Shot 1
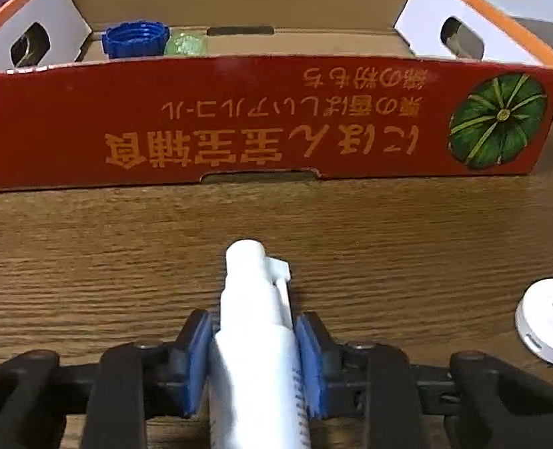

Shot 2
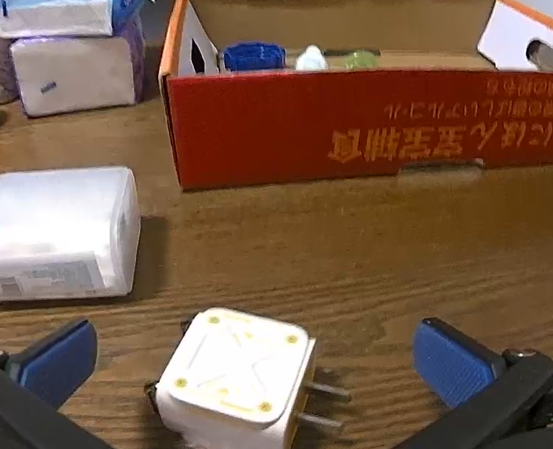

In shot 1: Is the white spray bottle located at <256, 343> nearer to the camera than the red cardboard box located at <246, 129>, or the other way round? white spray bottle
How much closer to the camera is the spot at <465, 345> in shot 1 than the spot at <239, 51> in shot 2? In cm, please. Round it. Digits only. 25
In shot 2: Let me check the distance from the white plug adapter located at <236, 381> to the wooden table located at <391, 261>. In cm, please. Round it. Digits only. 12
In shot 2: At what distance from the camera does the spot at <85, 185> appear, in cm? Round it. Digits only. 22
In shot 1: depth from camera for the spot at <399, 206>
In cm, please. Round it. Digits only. 25
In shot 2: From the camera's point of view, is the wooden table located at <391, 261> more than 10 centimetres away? Yes.
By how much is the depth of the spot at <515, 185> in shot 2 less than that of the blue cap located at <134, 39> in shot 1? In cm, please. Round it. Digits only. 8
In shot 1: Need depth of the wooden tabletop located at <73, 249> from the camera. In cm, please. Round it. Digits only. 21
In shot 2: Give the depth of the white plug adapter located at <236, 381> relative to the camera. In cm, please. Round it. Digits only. 15
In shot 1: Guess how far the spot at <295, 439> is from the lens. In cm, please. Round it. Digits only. 11
